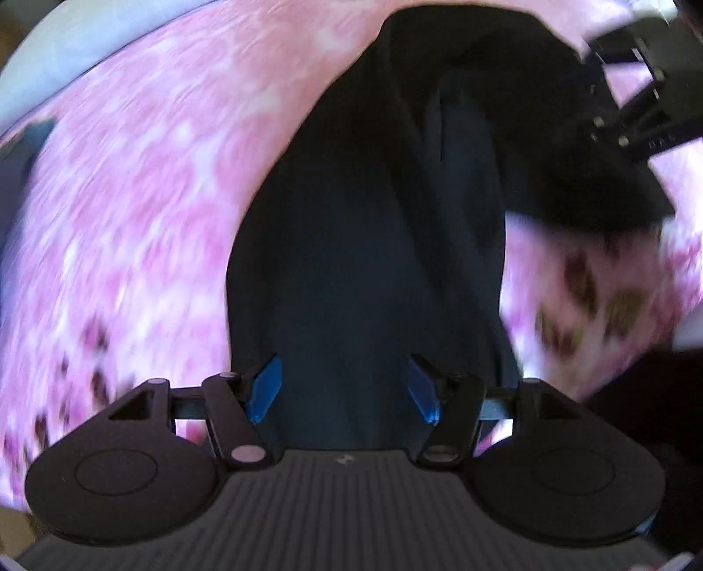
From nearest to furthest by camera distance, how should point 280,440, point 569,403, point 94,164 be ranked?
point 569,403 < point 280,440 < point 94,164

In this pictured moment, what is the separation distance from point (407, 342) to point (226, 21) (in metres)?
0.542

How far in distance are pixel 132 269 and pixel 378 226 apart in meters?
0.242

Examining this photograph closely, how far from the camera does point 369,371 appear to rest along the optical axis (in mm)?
233

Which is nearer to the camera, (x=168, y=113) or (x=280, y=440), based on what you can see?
(x=280, y=440)

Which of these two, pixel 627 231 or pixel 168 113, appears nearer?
pixel 627 231

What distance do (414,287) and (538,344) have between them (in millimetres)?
116

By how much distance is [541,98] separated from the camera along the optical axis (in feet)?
0.880

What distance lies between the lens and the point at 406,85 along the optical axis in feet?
0.910

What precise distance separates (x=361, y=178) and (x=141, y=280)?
22.8 centimetres

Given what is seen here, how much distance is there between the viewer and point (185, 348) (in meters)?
0.253

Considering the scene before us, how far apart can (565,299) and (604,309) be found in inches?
1.92

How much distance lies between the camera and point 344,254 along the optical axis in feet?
0.817

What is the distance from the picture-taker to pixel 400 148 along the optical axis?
0.257 m

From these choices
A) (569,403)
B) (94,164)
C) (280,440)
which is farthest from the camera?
(94,164)

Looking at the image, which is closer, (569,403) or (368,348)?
(569,403)

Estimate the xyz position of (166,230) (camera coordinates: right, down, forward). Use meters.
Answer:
(-0.179, -0.054, 0.285)

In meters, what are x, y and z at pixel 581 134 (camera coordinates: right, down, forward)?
(0.243, -0.156, 0.249)

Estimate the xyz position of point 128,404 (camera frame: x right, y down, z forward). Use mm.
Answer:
(-64, 35, 75)

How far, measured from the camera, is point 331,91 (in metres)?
0.300

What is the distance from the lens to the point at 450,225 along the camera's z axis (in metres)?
0.235

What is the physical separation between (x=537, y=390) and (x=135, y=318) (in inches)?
12.45

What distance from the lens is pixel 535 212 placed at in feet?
0.825
